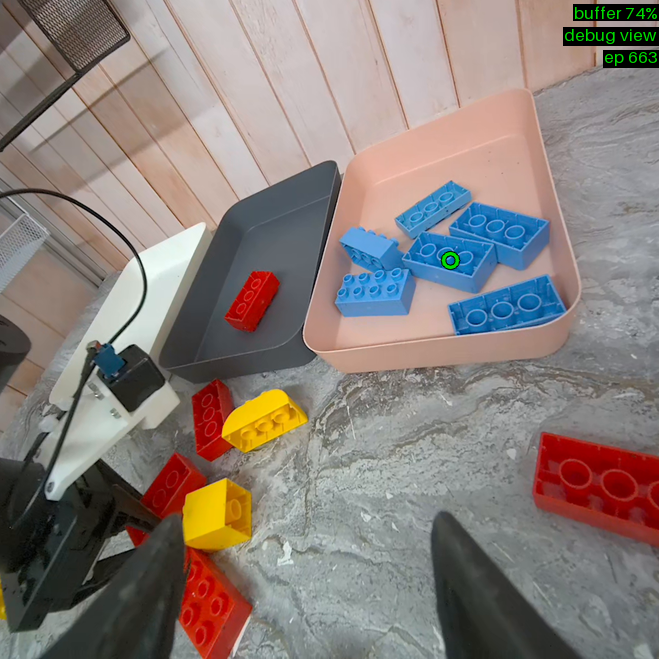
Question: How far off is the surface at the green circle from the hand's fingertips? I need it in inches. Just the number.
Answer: 9.7

